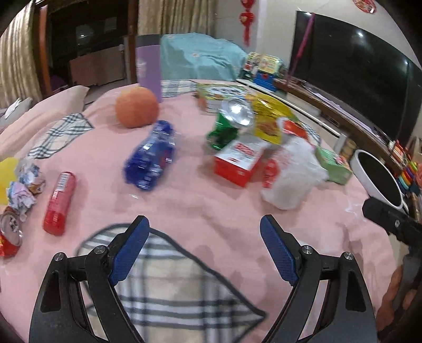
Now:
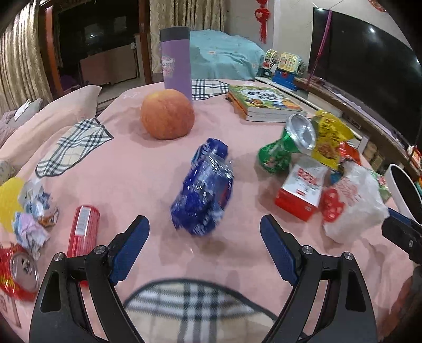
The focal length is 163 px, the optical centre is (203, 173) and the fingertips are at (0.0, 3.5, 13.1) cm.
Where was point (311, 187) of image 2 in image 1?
[246, 156]
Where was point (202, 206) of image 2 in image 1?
[144, 165]
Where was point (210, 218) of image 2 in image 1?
[150, 174]
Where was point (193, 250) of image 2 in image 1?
[140, 202]
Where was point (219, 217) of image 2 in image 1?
[158, 173]
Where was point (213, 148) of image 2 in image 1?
[160, 126]
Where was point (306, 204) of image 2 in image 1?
[237, 168]
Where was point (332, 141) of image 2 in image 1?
[268, 117]
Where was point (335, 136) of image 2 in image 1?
[271, 113]
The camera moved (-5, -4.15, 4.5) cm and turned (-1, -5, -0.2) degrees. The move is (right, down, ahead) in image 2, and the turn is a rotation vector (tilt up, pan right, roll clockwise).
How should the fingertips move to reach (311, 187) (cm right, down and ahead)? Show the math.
Match in image 1: (246, 156)
Lens distortion: too large to triangulate
Depth ≈ 15.9 cm
Right of the camera ≈ 12.6 cm
Down from the camera ≈ 1.6 cm
Offset = (right, down, depth) − fingertips = (12.6, 1.6, 15.9) − (0.0, 3.5, 13.1) = (12.6, -1.9, 2.8) cm
Between the fingers? no
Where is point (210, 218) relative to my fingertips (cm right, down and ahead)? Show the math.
Match in image 1: (150, 174)
Lens distortion: small
With the camera's turn undone = (150, 174) rotated by (1, 5, 0.2) degrees = (165, 171)
Parallax in y = 171 − 218 = -47 px
Pixels from centre = 171 − 173 = -2 px
Depth = (focal length × move down − pixels from centre × move ahead) ÷ parallax = (163 × (-4.15) − (-2) × 4.5) ÷ (-47) = (-676.45 − (-9)) ÷ (-47) = -667.45 ÷ (-47) = 14.2 cm
Right of the camera = (x − centre x) × depth ÷ focal length = (210 − 203) × 14.2 ÷ 163 = 0.6 cm
Down from the camera = (y − centre y) × depth ÷ focal length = (218 − 173) × 14.2 ÷ 163 = 3.9 cm
Offset = (right, down, depth) − fingertips = (0.6, 3.9, 14.2) − (0.0, 3.5, 13.1) = (0.6, 0.4, 1.1) cm
Between the fingers? maybe
